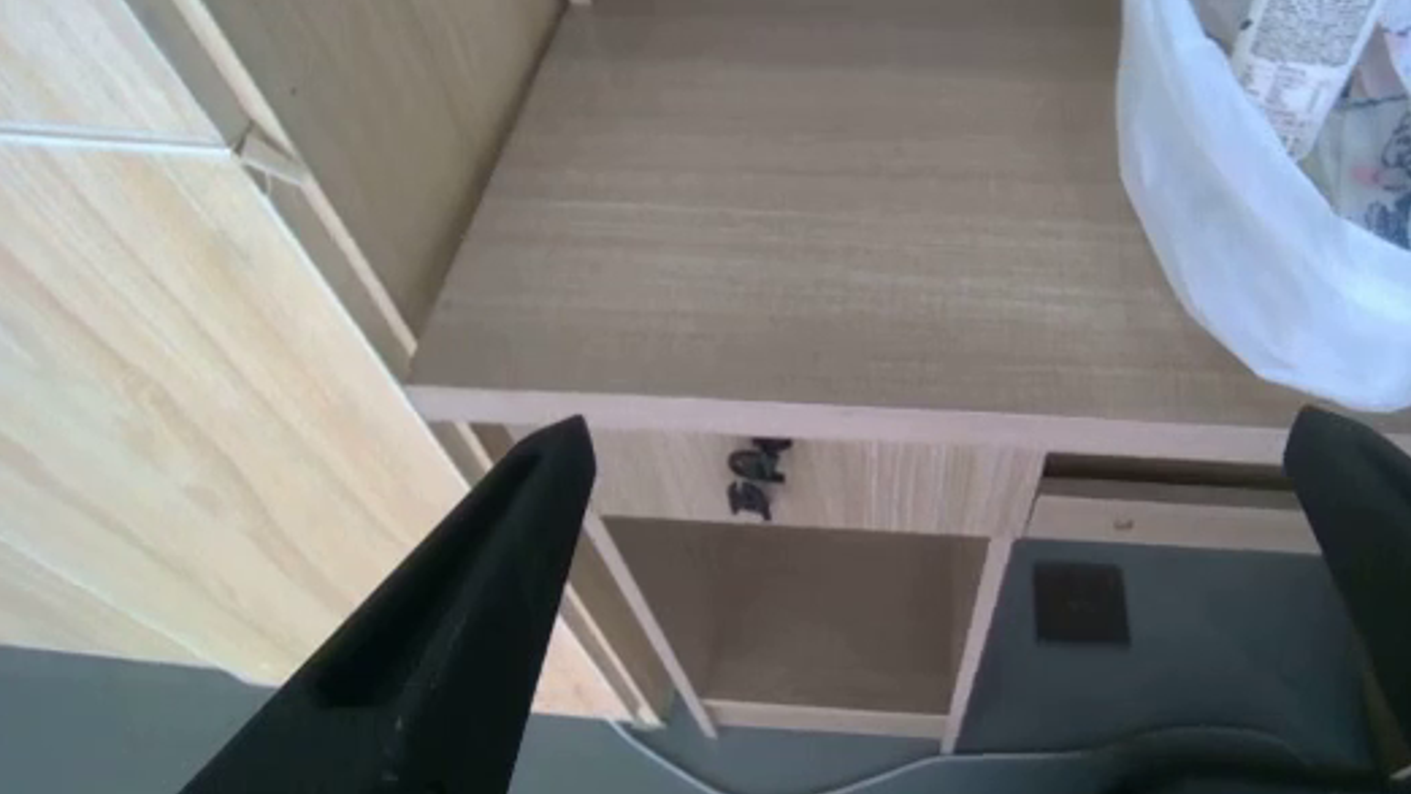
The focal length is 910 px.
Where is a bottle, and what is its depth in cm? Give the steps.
Position in the image: (1306, 28)
Endpoints: (1244, 27), (1351, 73)
Span in pixels = sqrt((1351 - 1244)^2 + (73 - 27)^2) = 116 px
Real span ≈ 5.6 cm
Depth = focal length * real span / span in pixels = 910 * 5.6 / 116 = 43.9 cm
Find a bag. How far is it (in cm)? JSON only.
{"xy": [1355, 261], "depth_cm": 33.5}
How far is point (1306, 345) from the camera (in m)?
0.370
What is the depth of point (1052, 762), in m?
1.024
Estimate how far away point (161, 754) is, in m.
1.056
